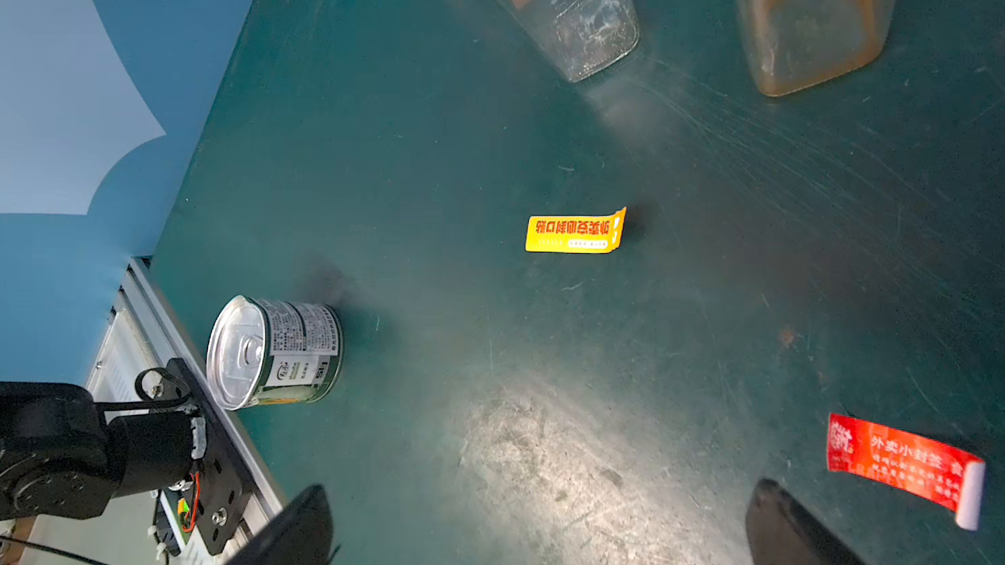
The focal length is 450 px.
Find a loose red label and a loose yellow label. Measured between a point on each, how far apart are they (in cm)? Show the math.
Loose red label: at (902, 465), depth ~ 18.0 cm
Loose yellow label: at (574, 231), depth ~ 27.4 cm
Difference in the image plane ~ 15.3 cm
Depth difference = 27.4 - 18.0 = 9.4 cm
Total distance = sqrt(difference in the image plane**2 + depth difference**2) = sqrt(15.3**2 + 9.4**2) = 18.0 cm
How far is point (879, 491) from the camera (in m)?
0.184
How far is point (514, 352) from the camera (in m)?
0.285
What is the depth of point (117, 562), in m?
0.510
